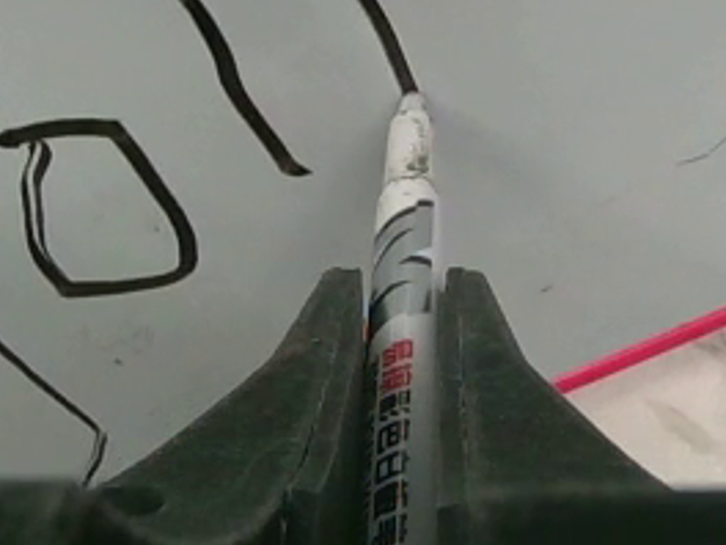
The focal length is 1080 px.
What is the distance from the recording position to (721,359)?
10.29 inches

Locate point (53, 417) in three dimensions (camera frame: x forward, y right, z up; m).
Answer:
(0.227, -0.062, -0.028)

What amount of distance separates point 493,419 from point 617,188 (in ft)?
0.424

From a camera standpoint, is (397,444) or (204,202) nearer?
(397,444)

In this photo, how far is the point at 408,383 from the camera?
0.118 m

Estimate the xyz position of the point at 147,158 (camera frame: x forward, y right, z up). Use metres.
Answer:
(0.188, -0.037, 0.020)

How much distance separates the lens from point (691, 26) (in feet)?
0.623

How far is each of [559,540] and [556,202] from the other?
0.181m

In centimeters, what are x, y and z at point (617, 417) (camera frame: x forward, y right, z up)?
(26.5, 6.2, -3.5)

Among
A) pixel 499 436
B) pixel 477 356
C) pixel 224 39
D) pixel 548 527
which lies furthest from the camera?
pixel 224 39

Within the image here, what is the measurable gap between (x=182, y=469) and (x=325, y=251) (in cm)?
12.7

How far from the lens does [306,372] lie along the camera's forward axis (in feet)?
0.354

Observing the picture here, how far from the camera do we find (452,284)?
0.456 ft

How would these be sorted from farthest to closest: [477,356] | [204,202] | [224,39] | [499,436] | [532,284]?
[532,284] → [204,202] → [224,39] → [477,356] → [499,436]

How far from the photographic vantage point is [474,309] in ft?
0.415

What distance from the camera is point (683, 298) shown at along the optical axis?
239mm

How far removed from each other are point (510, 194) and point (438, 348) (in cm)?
9.6

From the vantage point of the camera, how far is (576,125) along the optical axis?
0.200 m

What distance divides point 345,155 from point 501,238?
0.131 feet

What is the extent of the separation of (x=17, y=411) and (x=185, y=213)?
58mm

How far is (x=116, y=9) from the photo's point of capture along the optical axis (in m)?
0.168

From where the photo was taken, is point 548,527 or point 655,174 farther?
point 655,174

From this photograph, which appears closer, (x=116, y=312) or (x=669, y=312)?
(x=116, y=312)
